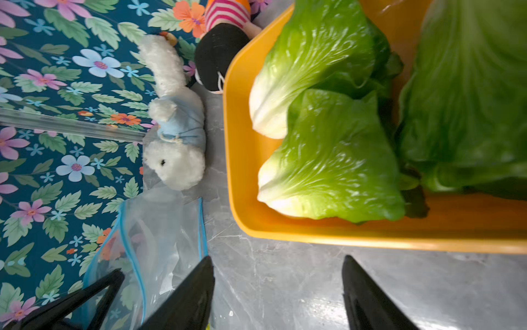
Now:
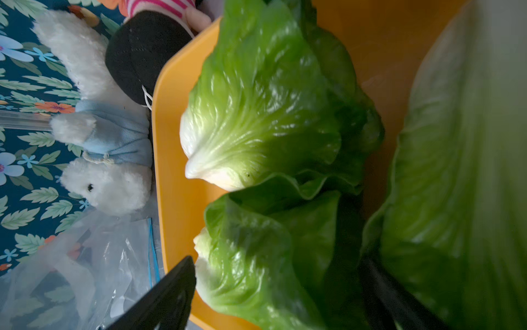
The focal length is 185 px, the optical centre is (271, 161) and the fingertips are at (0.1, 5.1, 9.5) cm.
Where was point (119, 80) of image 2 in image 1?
[201, 69]
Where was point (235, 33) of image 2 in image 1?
[309, 3]
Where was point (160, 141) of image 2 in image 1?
[229, 109]
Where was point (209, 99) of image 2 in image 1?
[284, 51]
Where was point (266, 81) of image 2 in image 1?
[328, 23]
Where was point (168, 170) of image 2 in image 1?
[235, 128]
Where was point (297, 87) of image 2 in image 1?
[348, 22]
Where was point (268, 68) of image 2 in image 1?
[330, 13]
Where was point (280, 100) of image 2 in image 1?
[335, 34]
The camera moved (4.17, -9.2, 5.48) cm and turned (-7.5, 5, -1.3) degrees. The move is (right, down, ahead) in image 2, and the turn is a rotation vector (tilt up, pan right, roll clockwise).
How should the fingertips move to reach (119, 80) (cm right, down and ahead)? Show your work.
In image 1: (201, 69)
Lens distortion: small
Without the rotation = (201, 69) rotated by (7.5, -5, 1.3) degrees = (178, 30)
Disparity in x = 178 − 119 = 59 px
Pixels from centre = 178 − 271 = -93 px
Depth = (focal length × move right − pixels from centre × move ahead) ÷ disparity = (185 × 4.17 − (-93) × 5.48) ÷ 59 = (771.45 − (-509.64)) ÷ 59 = 1281.09 ÷ 59 = 21.7 cm
Right of the camera ≈ -18.1 cm
Down from the camera ≈ -8.8 cm
From the fingertips = (right, down, depth) − fingertips = (-18.1, -8.8, 21.7) − (0.1, 5.1, 9.5) = (-18.2, -13.9, 12.2) cm
Between the fingers? no
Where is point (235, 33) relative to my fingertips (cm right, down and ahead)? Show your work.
In image 1: (309, 3)
Lens distortion: small, but non-square pixels can throw off triangulation
Estimated depth ≈ 9.2 cm
Right of the camera ≈ -1.8 cm
Down from the camera ≈ -5.9 cm
From the fingertips = (right, down, depth) − fingertips = (-1.8, -5.9, 9.2) − (0.1, 5.1, 9.5) = (-1.9, -11.0, -0.3) cm
Between the fingers? no
